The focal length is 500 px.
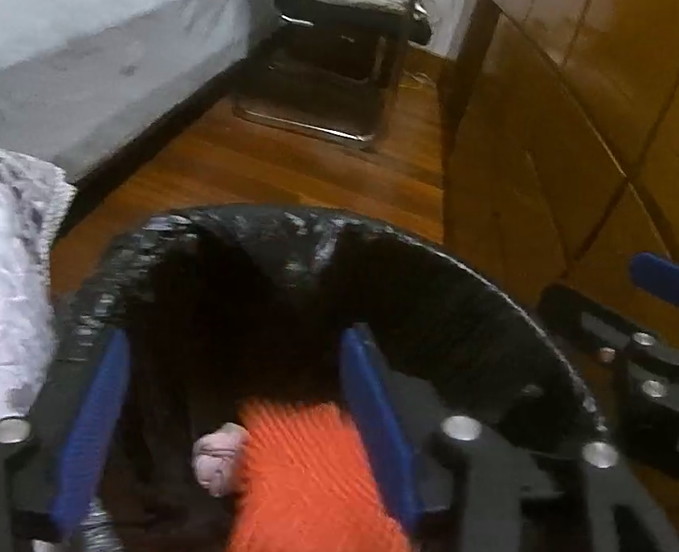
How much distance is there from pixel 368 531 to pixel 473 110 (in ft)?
4.433

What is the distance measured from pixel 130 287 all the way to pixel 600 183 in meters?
0.574

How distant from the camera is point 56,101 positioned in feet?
2.271

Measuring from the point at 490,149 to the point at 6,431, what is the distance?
3.911 feet

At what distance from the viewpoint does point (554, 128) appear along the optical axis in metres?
0.766

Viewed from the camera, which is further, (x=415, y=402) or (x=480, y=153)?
(x=480, y=153)

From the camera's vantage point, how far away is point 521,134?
925 millimetres

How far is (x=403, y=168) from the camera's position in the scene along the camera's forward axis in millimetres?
1564

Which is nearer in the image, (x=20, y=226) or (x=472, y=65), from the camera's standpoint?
(x=20, y=226)

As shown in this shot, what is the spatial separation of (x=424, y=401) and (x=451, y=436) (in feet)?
0.050

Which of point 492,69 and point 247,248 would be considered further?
point 492,69

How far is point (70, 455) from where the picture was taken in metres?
0.071

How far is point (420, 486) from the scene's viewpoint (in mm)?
77

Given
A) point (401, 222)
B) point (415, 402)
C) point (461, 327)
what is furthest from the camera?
point (401, 222)

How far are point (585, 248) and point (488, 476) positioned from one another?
58.6 cm

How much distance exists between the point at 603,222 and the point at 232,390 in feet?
1.552

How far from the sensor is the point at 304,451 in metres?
0.308

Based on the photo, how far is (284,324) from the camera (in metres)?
0.335

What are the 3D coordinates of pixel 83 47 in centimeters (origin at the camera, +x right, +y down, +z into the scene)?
(-44.4, -40.3, 72.1)

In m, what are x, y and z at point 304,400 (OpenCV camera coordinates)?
(-0.024, 0.098, 0.381)

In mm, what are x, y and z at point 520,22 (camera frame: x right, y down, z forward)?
(493, -610, 1080)

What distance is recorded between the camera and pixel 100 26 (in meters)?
0.754

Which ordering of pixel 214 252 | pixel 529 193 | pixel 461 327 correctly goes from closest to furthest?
1. pixel 214 252
2. pixel 461 327
3. pixel 529 193
